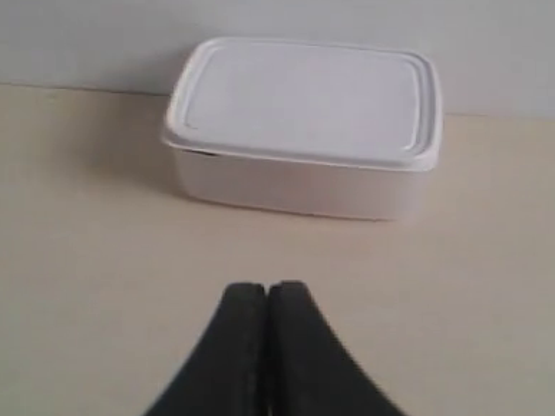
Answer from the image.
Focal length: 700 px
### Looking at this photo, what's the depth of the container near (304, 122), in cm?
49.1

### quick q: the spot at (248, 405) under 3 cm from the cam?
no

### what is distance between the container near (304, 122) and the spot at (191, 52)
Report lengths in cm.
14.5

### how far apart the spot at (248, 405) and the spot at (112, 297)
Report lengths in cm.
40.6

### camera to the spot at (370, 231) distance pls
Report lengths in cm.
50.7

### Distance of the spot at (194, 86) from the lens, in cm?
53.1

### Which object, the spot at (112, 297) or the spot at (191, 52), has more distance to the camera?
spot at (191, 52)

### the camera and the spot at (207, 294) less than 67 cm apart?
yes

